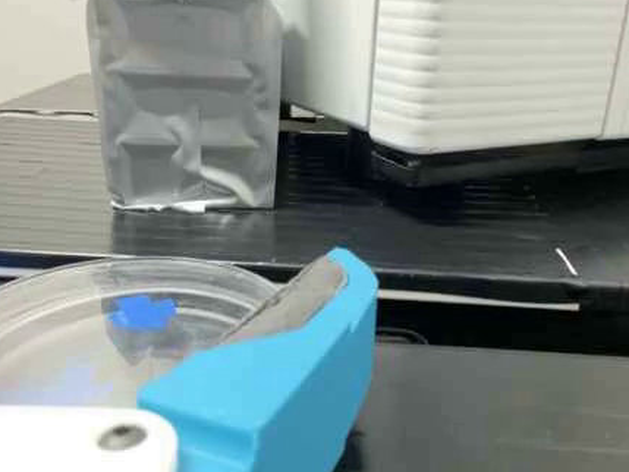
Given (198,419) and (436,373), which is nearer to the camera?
(198,419)

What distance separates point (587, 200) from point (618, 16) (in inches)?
3.97

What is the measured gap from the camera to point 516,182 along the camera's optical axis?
1.281ft

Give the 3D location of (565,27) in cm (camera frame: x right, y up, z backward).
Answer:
(12.5, 10.4, -31.3)

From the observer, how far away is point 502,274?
27.5 centimetres

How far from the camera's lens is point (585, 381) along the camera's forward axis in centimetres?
18.2

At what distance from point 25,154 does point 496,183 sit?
30.7 cm

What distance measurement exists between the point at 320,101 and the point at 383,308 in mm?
149

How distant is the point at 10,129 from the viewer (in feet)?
1.62

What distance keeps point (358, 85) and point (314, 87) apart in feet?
0.17

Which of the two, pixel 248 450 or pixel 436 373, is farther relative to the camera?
pixel 436 373

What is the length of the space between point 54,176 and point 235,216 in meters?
0.13

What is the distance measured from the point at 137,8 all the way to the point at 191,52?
32 mm

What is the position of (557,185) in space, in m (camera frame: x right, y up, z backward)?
(0.149, 0.031, -0.387)

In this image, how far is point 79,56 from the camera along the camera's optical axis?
0.84m

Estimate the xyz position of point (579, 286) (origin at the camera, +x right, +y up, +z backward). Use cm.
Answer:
(11.1, -2.1, -26.8)

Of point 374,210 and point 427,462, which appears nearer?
point 427,462

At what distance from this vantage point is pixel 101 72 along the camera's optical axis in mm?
317

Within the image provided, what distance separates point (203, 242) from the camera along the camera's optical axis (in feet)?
1.00

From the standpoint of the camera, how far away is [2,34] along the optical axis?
837mm

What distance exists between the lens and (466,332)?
0.914 ft

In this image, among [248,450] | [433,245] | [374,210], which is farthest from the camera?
[374,210]

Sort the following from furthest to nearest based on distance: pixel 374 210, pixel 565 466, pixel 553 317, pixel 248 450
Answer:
1. pixel 374 210
2. pixel 553 317
3. pixel 565 466
4. pixel 248 450
